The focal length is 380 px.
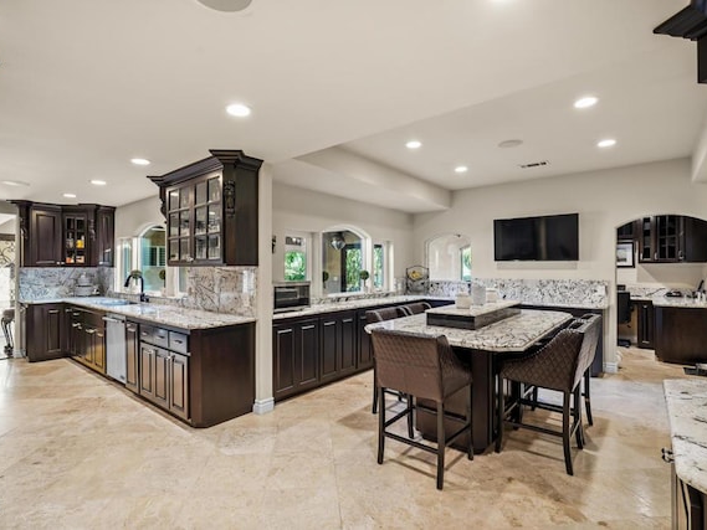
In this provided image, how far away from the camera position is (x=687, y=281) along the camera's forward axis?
639 cm

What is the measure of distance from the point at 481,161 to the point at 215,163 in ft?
10.1

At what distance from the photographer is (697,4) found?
139 centimetres

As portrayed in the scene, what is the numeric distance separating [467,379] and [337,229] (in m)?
3.24

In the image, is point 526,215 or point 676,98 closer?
point 676,98

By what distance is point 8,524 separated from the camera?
2.04m

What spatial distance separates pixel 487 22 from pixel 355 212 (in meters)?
4.13

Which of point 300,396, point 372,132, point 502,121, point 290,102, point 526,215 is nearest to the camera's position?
point 290,102

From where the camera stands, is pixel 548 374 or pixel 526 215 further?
pixel 526 215

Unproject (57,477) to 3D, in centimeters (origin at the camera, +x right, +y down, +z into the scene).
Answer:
(-199, 143, 249)

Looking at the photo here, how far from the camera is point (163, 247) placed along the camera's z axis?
5953 mm

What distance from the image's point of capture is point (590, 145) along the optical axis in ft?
13.3

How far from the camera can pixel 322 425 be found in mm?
3337

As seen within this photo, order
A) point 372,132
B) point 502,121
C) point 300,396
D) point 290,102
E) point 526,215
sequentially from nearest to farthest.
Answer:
point 290,102 → point 372,132 → point 502,121 → point 300,396 → point 526,215

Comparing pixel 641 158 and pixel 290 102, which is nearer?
pixel 290 102

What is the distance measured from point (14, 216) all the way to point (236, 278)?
499cm

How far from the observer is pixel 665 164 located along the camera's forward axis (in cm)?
471

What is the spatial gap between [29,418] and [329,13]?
169 inches

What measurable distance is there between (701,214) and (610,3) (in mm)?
4343

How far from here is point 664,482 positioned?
98.1 inches

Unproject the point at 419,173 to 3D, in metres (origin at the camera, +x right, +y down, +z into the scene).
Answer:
(0.88, -1.24, 5.14)

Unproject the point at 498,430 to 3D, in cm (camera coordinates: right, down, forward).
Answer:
(109, 124, 287)

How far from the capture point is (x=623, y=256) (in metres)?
7.10
